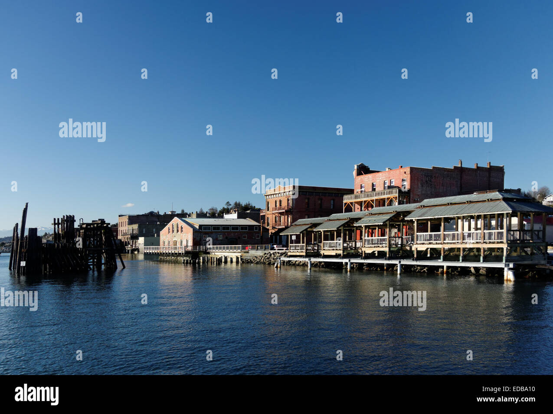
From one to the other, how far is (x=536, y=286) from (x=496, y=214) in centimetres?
902

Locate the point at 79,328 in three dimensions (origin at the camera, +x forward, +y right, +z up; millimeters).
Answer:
(23919, -10306, -6347)

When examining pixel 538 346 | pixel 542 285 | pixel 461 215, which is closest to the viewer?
pixel 538 346

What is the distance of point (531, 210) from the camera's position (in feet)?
129

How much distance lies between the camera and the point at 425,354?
58.1 feet

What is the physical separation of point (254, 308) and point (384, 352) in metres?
12.2

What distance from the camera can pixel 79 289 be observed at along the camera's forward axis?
41.7 metres

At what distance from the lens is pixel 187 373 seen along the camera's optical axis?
1622 centimetres

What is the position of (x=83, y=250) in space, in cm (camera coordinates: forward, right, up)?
(6535, -2766, -618)

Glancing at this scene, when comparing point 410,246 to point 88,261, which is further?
point 88,261

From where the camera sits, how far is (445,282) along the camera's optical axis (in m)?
39.7

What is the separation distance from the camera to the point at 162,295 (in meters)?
37.5

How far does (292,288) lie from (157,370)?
23694 millimetres

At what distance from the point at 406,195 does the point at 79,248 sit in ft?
155

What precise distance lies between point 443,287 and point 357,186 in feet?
137

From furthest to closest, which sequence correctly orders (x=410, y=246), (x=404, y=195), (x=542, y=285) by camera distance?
1. (x=404, y=195)
2. (x=410, y=246)
3. (x=542, y=285)

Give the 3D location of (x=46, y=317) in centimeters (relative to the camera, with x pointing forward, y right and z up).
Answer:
(2699, -1360, -652)

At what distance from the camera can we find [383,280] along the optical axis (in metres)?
43.1

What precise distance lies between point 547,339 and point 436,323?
484 centimetres

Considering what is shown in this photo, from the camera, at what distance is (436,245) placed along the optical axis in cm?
4658

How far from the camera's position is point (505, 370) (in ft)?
52.3
